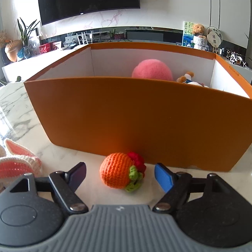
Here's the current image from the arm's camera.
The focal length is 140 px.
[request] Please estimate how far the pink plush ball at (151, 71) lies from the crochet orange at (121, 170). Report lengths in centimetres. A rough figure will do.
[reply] 19
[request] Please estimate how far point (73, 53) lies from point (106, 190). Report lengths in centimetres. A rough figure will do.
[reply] 25
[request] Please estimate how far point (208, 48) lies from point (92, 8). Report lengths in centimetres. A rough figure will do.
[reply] 120
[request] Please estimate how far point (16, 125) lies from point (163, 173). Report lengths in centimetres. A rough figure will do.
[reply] 33
